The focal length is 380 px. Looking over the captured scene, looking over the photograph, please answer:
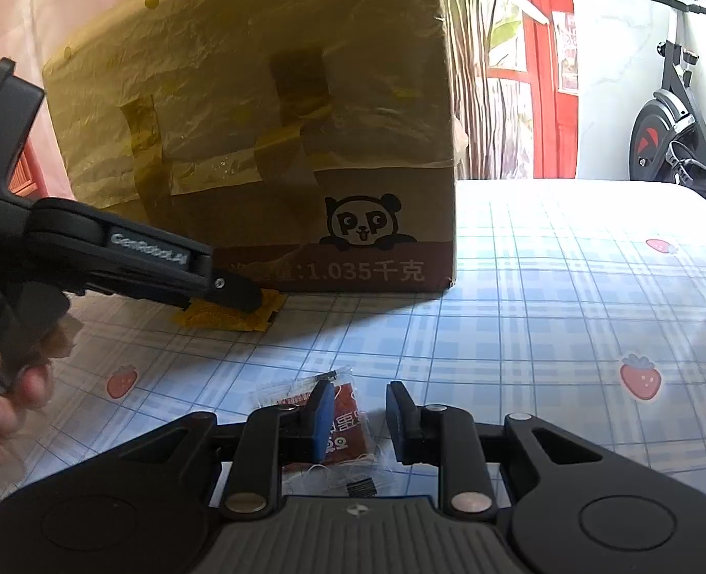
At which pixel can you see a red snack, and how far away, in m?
(346, 434), 0.137 m

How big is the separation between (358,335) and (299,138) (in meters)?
0.117

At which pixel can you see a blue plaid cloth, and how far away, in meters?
(567, 316), 0.204 meters

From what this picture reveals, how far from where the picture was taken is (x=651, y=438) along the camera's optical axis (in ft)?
0.407

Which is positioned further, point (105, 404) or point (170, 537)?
point (105, 404)

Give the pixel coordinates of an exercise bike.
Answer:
(670, 125)

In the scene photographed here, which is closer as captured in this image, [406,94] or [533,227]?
[406,94]

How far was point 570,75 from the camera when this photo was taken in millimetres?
530

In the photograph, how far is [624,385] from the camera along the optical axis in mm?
152

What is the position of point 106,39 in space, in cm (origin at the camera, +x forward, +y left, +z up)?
(17.5, 16.3, 16.5)

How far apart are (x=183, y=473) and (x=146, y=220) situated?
24.6cm

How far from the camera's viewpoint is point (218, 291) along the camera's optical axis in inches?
7.74

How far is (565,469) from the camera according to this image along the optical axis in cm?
5.8

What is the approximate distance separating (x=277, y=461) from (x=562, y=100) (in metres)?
0.724

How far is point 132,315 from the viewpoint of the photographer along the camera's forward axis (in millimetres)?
281

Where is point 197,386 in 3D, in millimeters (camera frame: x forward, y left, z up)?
(205, 90, -57)

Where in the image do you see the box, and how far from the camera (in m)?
(268, 136), 0.202 m

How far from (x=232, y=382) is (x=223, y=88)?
16.7 centimetres

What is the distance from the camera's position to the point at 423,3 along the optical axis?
14.9 cm

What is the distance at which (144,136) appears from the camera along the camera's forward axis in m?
0.214

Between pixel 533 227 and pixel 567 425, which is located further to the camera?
pixel 533 227
